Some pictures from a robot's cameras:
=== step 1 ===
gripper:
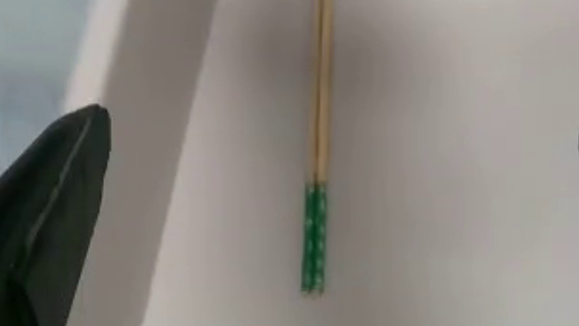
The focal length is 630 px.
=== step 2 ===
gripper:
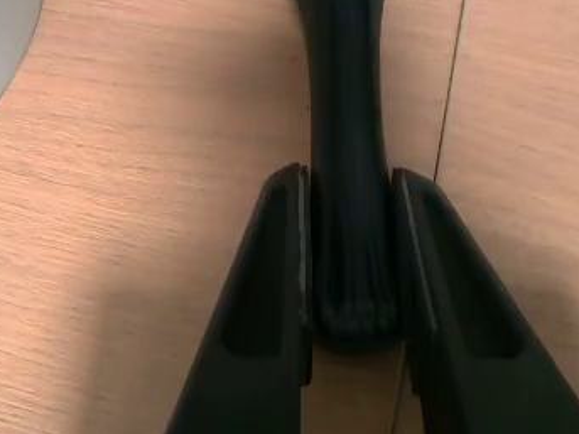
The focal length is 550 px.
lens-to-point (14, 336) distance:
12.5 cm
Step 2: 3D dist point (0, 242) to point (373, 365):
9.1 cm
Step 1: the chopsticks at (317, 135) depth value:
43.8 cm
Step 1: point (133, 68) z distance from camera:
35.1 cm
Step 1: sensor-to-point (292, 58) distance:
45.0 cm
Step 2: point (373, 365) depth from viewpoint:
11.8 cm
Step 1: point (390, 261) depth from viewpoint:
41.6 cm
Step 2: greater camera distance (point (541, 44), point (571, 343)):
point (541, 44)
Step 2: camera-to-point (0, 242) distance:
13.2 cm
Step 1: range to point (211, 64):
45.3 cm
